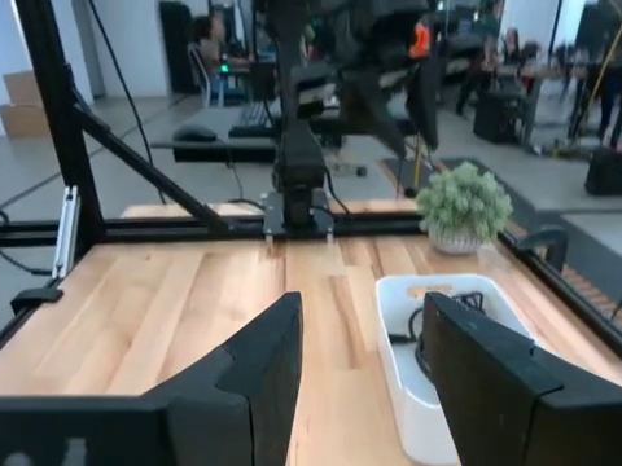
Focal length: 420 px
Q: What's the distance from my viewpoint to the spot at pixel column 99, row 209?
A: Roughly 717 millimetres.
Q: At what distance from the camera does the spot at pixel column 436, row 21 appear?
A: Roughly 358 millimetres.
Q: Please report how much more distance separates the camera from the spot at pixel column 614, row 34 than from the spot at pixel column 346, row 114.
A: Roughly 3273 millimetres.
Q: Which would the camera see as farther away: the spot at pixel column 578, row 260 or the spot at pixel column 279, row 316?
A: The spot at pixel column 578, row 260.
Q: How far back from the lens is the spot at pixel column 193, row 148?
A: Roughly 1127 millimetres.
